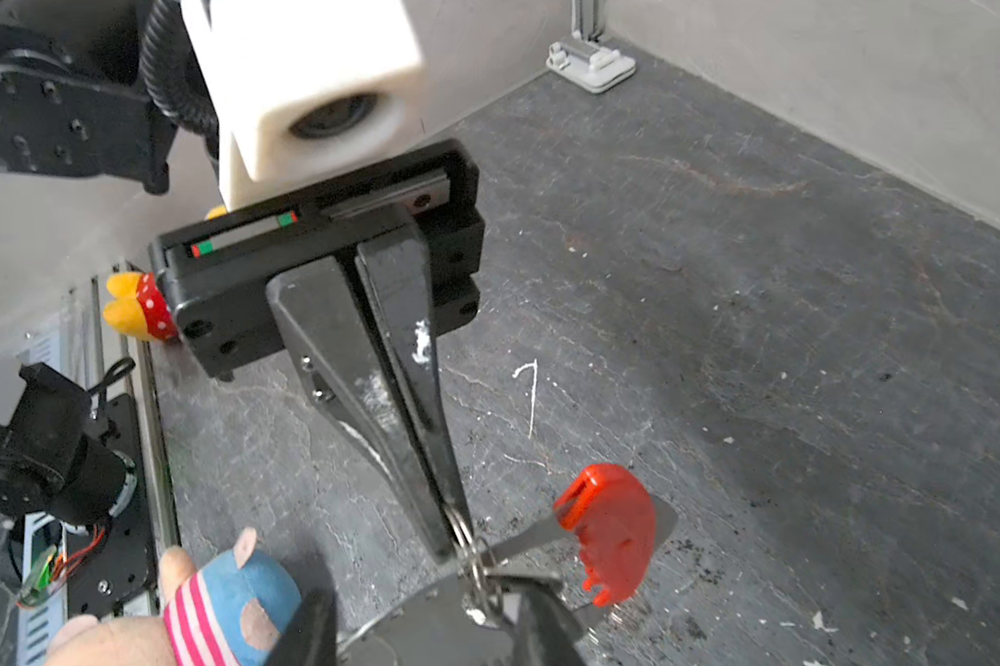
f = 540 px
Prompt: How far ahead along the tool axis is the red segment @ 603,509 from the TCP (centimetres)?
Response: About 5.1 centimetres.

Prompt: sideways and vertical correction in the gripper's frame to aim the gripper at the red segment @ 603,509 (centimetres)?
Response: Move the gripper 5.3 centimetres to the right and 3.1 centimetres down.

